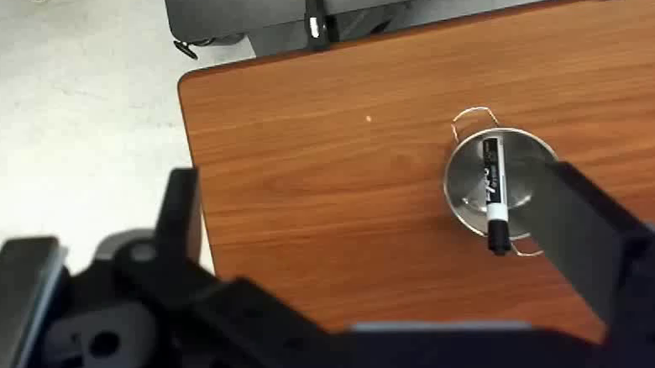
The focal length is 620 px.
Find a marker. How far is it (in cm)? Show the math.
Position in the image: (500, 244)
Endpoints: (491, 137), (500, 256)
Apparent span = √((500 - 491)² + (256 - 137)²) = 119 px
Real span ≈ 10.6 cm
Distance = focal length · real span / apparent span = 620 · 10.6 / 119 = 55.2 cm
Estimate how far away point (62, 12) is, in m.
1.538
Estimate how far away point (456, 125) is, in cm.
59.0
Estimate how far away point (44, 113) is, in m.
1.590
